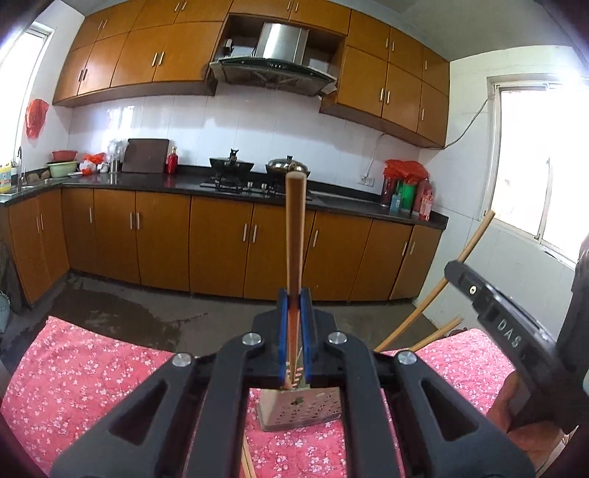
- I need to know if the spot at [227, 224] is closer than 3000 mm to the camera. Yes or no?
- yes
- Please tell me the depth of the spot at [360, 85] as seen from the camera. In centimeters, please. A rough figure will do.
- 133 cm
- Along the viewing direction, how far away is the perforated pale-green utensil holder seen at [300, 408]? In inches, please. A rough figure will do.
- 9 in
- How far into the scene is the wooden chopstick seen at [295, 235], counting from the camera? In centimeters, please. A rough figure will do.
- 9 cm
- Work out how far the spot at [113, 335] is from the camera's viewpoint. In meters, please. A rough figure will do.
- 0.91 m
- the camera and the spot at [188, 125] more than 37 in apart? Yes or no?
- yes
